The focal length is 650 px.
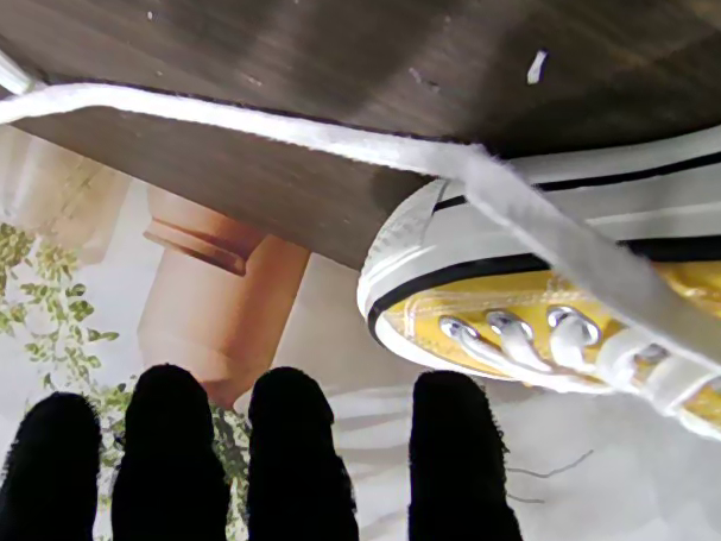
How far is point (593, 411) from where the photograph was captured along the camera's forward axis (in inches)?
18.34

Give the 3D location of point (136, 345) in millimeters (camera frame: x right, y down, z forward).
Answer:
(-125, 42, 344)

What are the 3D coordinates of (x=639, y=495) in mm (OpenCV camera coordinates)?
(185, 153, 477)

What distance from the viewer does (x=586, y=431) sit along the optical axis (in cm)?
46.4

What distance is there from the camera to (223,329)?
14.22 inches

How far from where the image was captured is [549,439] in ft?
1.492

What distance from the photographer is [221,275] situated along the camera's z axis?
1.189 feet

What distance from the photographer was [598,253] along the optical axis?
116mm

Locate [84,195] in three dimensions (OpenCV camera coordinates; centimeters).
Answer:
(-15.1, -4.1, 33.6)

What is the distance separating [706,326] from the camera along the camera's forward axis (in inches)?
4.35

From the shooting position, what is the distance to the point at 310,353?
39.4cm

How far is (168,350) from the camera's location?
1.145 ft
